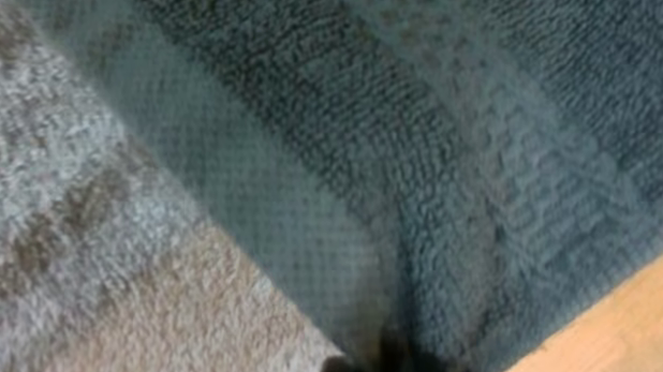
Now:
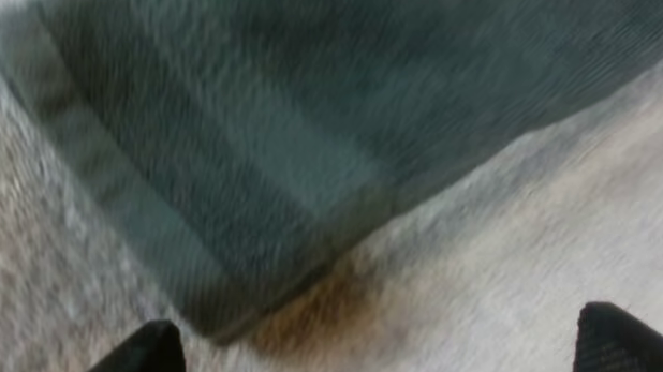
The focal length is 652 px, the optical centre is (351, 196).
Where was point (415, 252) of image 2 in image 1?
out of view
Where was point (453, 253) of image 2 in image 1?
out of view
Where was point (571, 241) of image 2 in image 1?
out of view
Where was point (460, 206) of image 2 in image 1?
out of view
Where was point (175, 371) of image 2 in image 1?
on the gripper
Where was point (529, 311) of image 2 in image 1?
out of view
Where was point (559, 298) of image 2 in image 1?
out of view
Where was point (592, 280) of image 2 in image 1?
out of view
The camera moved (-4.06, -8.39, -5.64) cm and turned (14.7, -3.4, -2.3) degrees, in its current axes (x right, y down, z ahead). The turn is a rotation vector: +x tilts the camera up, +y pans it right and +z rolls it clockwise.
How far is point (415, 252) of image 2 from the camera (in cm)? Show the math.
Match in image 1: out of view, so can't triangulate
Depth ≈ 23.5 cm
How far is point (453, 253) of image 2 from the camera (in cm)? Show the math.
Match in image 1: out of view, so can't triangulate
Depth ≈ 23.7 cm
